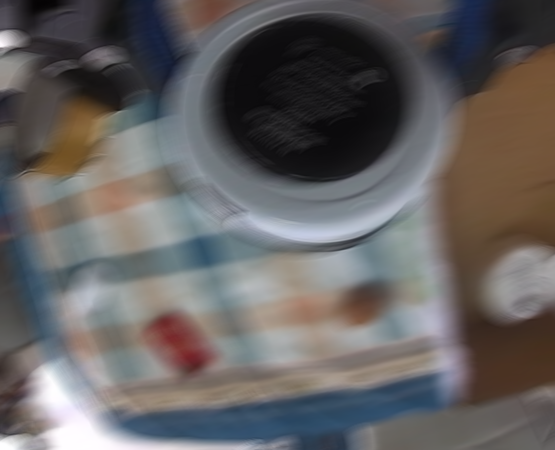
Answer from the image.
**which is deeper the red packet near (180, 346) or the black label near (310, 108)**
the red packet

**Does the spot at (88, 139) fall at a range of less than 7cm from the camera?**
no

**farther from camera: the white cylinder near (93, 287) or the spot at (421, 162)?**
the white cylinder near (93, 287)

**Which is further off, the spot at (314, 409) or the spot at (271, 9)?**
the spot at (314, 409)

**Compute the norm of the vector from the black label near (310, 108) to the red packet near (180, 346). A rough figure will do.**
32cm

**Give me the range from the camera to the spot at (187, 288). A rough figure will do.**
34cm

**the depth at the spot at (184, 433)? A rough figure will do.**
37cm

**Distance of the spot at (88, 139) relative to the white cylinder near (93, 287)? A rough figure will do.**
23cm

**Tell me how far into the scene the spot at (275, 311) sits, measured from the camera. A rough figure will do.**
33cm

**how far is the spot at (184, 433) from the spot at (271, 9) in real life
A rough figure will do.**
42cm

